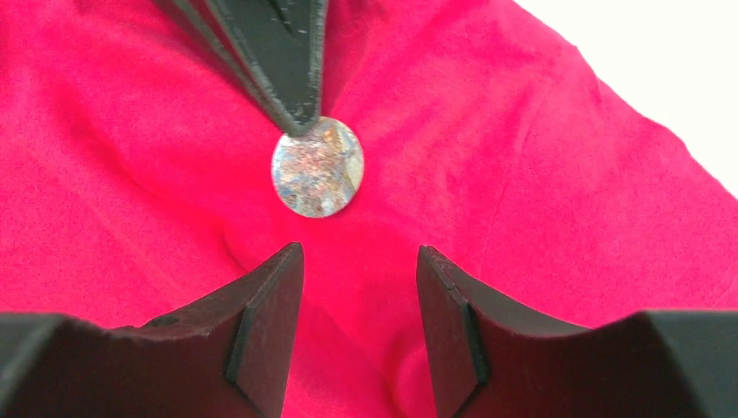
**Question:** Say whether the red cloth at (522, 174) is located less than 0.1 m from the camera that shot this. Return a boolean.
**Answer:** false

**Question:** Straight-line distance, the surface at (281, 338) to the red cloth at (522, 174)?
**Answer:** It comes to 0.158 m.

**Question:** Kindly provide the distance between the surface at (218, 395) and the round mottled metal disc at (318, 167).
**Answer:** Roughly 0.112 m.

